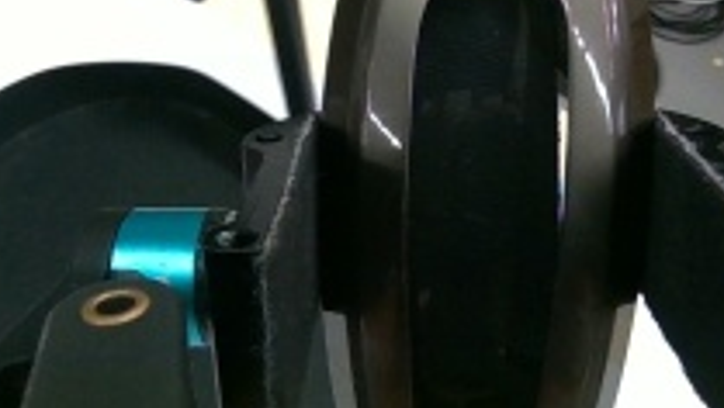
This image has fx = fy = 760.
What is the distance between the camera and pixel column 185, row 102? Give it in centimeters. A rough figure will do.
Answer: 38 centimeters
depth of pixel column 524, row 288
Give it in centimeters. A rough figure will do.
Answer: 10 centimeters
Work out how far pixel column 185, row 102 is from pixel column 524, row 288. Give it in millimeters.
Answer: 310 millimeters
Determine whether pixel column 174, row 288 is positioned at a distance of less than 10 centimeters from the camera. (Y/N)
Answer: Y
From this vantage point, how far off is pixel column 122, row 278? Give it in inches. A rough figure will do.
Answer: 3 inches
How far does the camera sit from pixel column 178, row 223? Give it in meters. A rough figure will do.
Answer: 0.09 meters
